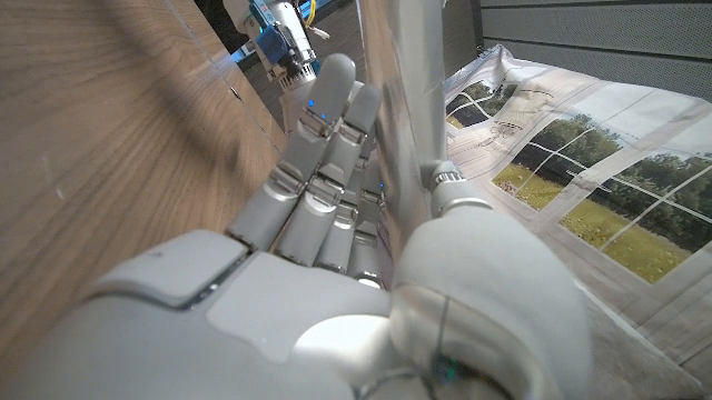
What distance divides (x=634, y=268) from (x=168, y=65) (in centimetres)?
72.9

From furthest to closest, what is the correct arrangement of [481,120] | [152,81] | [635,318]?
[481,120] > [635,318] > [152,81]

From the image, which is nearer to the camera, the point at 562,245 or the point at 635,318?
the point at 635,318

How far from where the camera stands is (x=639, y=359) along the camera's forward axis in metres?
0.358

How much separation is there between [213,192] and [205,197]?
16 millimetres

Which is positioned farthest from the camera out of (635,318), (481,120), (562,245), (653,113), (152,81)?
(481,120)

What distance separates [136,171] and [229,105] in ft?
1.029

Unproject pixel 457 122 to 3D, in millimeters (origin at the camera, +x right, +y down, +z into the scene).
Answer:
(315, -257, 800)

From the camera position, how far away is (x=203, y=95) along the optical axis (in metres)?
0.353

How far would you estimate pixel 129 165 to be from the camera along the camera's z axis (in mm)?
171

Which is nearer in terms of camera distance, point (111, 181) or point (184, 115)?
point (111, 181)

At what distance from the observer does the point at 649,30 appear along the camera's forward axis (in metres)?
1.134

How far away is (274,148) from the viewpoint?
57.7cm

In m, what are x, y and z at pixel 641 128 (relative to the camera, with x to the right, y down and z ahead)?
(0.608, -0.161, 0.535)

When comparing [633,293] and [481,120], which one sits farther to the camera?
[481,120]

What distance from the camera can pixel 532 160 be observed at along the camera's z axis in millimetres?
595

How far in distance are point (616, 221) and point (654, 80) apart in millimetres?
1265

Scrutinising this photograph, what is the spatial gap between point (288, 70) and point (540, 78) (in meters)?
0.812

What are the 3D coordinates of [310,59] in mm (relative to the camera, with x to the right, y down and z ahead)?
(-56, -156, 279)

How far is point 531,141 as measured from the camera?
2.049ft

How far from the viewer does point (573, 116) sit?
60.2 cm

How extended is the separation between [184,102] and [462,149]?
2.184 ft

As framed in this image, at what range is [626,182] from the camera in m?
0.460
